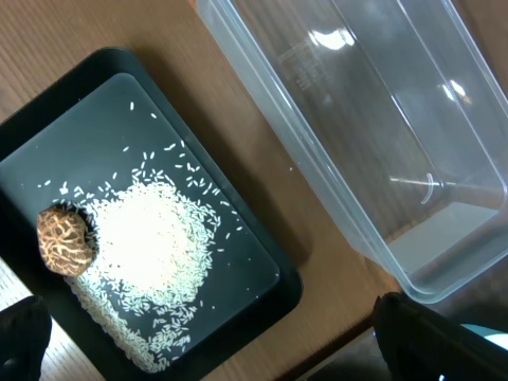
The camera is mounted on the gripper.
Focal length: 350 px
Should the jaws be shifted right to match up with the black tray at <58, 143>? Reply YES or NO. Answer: NO
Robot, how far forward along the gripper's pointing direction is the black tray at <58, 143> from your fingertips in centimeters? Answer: 22.9cm
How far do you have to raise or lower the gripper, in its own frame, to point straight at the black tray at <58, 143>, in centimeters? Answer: 2.6cm down
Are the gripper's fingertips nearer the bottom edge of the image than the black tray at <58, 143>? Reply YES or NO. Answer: YES
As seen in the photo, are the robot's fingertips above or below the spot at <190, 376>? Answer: above
